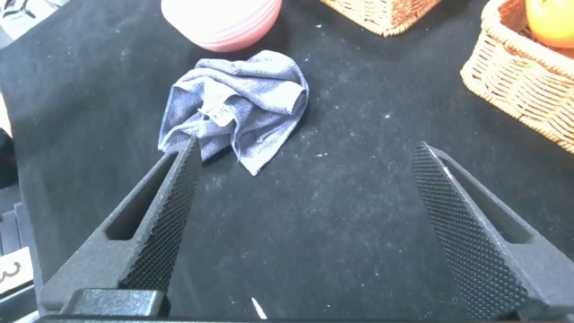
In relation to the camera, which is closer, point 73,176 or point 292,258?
point 292,258

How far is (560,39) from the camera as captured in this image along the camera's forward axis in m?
0.205

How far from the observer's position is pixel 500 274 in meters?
0.077

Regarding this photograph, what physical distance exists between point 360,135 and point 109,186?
29.1 cm

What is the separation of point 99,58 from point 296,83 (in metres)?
0.352

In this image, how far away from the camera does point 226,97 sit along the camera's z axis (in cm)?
27.8

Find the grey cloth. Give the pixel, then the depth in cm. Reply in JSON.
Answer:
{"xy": [232, 107], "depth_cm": 28.4}

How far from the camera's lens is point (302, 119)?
30.8 cm

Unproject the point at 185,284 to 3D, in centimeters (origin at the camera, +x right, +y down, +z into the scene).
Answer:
(-9.2, 11.1, 26.7)

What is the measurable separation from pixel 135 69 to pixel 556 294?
1.567 ft

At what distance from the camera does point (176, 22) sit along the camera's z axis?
12.58 inches

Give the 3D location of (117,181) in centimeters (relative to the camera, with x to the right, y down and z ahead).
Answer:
(-19.6, 2.0, 34.1)

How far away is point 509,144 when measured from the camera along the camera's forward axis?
243 mm

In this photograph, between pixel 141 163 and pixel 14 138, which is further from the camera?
pixel 14 138

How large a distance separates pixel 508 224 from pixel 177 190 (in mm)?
109

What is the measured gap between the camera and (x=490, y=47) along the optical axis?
0.758 feet

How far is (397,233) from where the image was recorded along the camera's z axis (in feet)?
0.779

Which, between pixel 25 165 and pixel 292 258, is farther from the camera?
pixel 25 165
